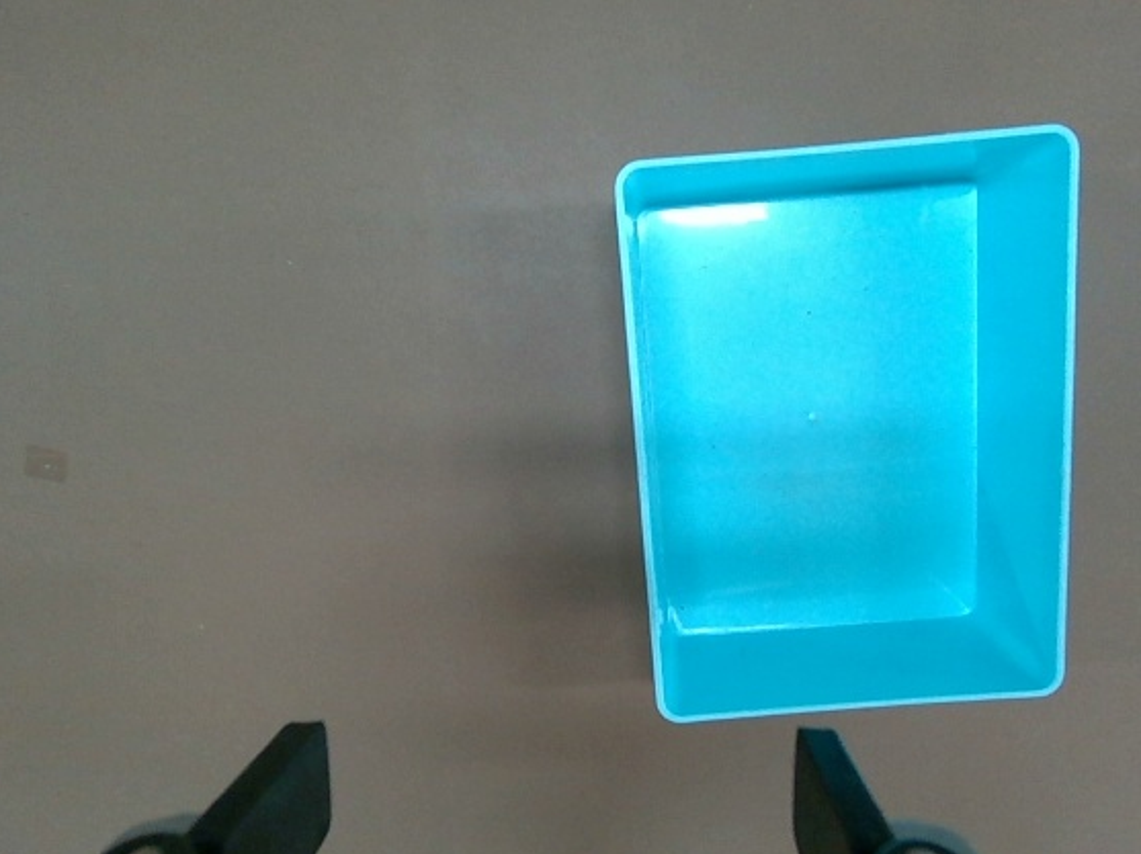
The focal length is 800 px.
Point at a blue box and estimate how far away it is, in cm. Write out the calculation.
Position in the image: (851, 314)
Opposite edges: (638, 441), (1069, 408)
Size in the image = √((1069 - 638)² + (441 - 408)²) = 432 px
True size ≈ 25.9 cm
Distance from the camera = focal length × true size / size in the image = 800 × 25.9 / 432 = 48.0 cm
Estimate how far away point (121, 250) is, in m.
0.522
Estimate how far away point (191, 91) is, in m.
0.503
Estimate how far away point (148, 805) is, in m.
0.597
